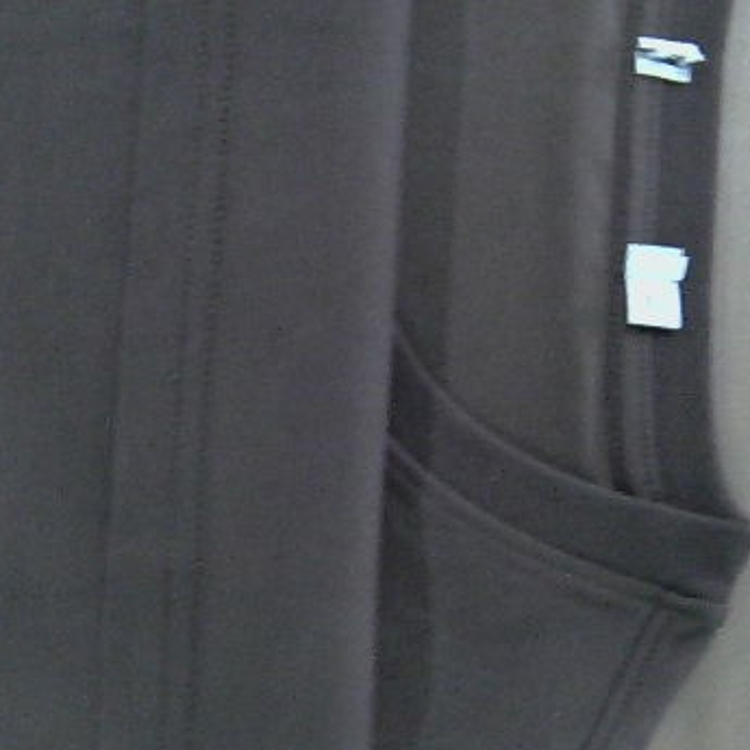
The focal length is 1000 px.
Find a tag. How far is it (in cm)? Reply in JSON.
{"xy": [657, 266], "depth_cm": 23.2}
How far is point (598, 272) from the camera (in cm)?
23.2
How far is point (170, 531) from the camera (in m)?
0.23
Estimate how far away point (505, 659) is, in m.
0.23
